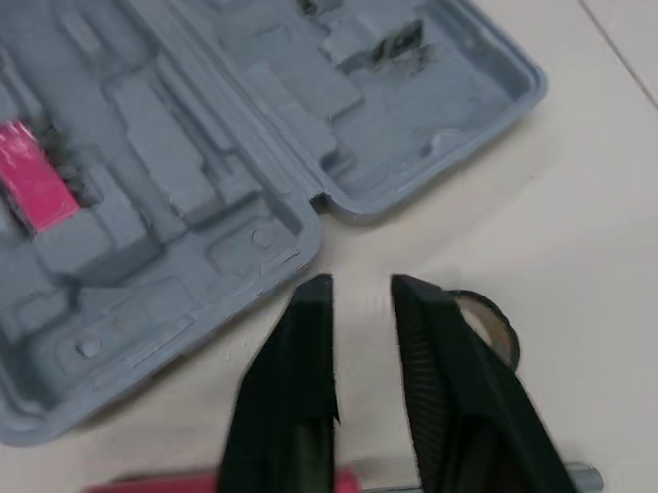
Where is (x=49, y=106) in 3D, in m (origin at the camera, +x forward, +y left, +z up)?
(0.164, 0.116, 0.059)

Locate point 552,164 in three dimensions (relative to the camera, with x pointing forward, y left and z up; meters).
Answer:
(0.185, -0.103, 0.039)

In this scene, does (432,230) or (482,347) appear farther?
(432,230)

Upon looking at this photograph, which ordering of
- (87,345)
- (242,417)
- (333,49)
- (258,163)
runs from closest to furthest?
1. (242,417)
2. (87,345)
3. (258,163)
4. (333,49)

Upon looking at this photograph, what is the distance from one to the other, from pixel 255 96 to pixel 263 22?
4.6cm

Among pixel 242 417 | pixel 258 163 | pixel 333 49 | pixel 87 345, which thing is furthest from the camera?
pixel 333 49

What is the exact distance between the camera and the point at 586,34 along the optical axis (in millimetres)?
217

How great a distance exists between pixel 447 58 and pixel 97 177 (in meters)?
0.17

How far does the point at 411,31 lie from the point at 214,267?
0.14 metres

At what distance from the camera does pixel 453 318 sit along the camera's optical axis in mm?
74

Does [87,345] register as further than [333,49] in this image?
No

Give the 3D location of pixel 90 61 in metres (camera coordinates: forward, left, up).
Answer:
(0.172, 0.104, 0.081)

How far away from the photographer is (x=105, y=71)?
0.17 metres

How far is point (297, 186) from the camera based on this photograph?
0.15m

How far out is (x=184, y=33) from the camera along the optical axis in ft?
0.59

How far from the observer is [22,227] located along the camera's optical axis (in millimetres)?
143

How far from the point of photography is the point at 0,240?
139mm

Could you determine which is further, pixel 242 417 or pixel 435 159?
pixel 435 159

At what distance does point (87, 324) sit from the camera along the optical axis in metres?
0.14

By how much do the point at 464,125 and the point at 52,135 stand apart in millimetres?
172

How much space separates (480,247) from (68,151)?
171 millimetres

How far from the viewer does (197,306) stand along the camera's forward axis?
0.14 metres

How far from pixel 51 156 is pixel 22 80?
4.2 cm
